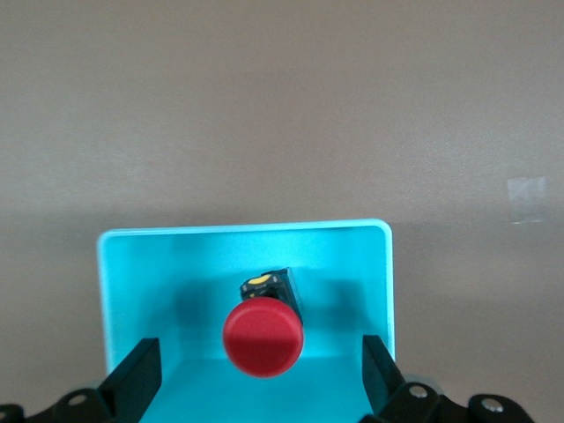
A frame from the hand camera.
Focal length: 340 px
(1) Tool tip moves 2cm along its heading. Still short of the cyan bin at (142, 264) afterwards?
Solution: yes
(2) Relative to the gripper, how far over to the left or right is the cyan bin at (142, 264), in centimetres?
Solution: 7.3cm left
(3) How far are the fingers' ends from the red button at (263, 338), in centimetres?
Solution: 0.6cm
